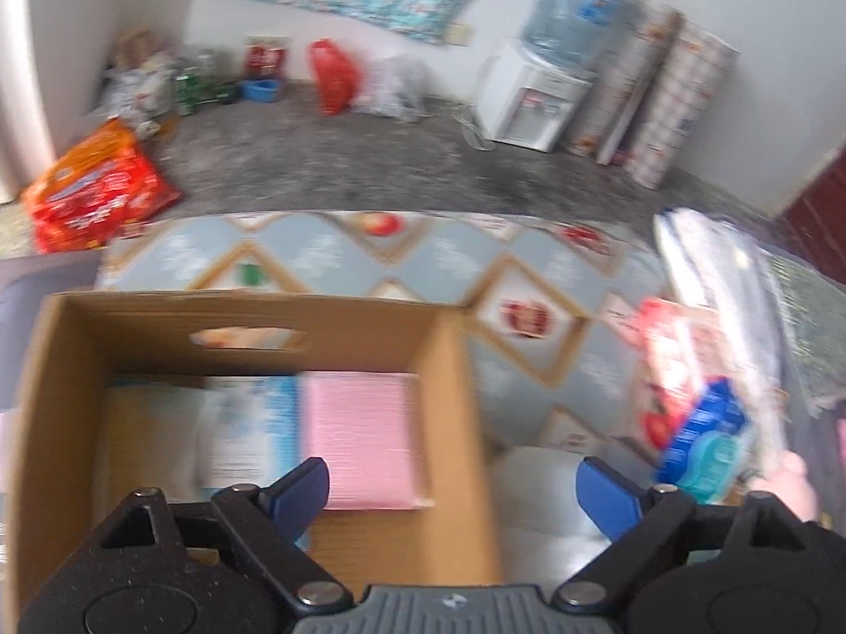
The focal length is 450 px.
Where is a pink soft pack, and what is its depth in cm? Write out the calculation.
Pixel: (357, 417)
Edges: (359, 372), (363, 509)
Span in pixels = √((363 - 359)² + (509 - 372)²) = 137 px
Real span ≈ 10.1 cm
Depth = focal length · real span / span in pixels = 450 · 10.1 / 137 = 33.2 cm
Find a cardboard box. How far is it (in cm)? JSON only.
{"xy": [90, 336], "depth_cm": 24.3}
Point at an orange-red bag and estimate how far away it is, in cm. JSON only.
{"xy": [337, 76], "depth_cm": 120.4}
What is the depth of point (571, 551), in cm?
25.9
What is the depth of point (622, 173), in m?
1.686
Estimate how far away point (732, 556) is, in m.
0.062
